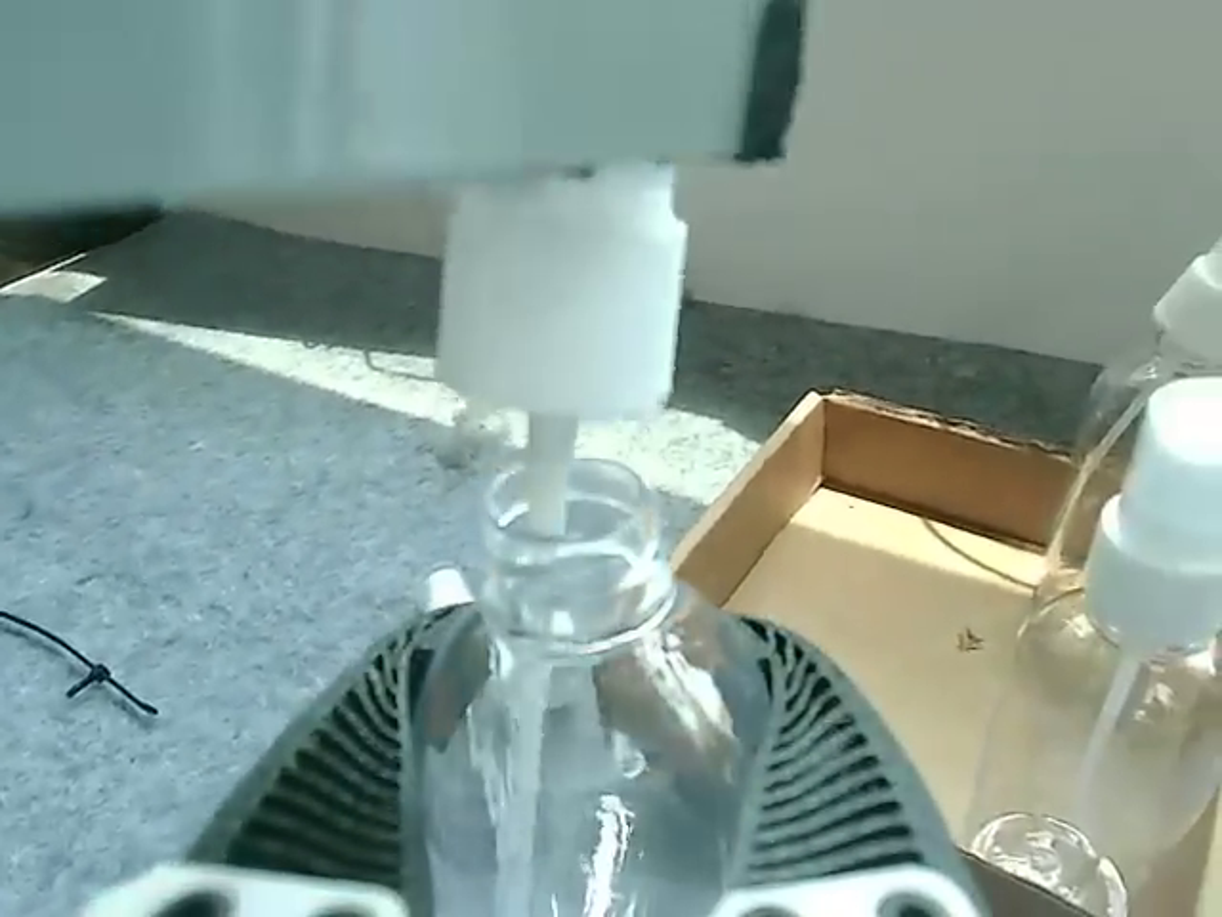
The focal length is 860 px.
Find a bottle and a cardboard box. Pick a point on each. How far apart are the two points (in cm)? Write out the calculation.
Bottle: pixel (592, 715), depth ≈ 10.4 cm
Cardboard box: pixel (881, 530), depth ≈ 32.5 cm
Gap across the image ≈ 9.9 cm
Depth gap = 32.5 - 10.4 = 22.1 cm
Total distance = √(gap across the image² + depth gap²) = √(9.9² + 22.1²) = 24.2 cm
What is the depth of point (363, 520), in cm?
36.1
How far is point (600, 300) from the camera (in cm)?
8.3
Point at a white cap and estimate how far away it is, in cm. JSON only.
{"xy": [1156, 553], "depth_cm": 13.8}
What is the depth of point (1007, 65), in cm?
35.5
